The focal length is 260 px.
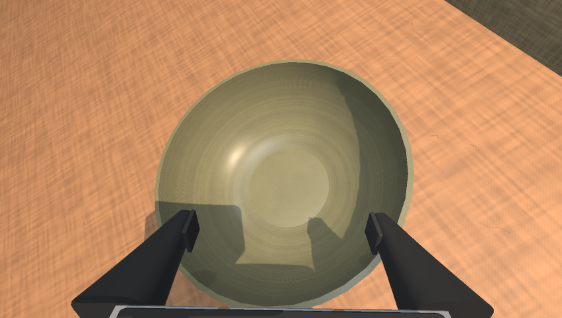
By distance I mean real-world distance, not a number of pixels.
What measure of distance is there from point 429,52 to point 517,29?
0.428 m

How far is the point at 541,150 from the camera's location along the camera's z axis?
0.586 feet

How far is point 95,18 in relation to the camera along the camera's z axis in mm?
395

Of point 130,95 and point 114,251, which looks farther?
point 130,95

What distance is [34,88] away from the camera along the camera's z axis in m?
0.363

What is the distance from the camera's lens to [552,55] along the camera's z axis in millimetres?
456

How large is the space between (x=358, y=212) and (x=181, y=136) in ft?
0.467

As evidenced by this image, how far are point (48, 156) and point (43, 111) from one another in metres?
0.079

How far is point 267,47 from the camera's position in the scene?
0.281 m

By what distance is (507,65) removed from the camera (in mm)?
208

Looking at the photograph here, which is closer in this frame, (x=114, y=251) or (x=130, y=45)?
(x=114, y=251)

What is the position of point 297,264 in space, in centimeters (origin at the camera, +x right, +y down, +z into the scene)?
(1.1, 7.1, 17.4)

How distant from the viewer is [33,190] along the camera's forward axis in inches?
11.24

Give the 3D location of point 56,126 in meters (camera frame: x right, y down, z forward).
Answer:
(-0.279, -0.041, 0.319)

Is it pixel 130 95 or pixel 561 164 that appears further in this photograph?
pixel 130 95

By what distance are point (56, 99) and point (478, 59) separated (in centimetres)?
47.8

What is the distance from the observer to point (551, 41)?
0.446 metres
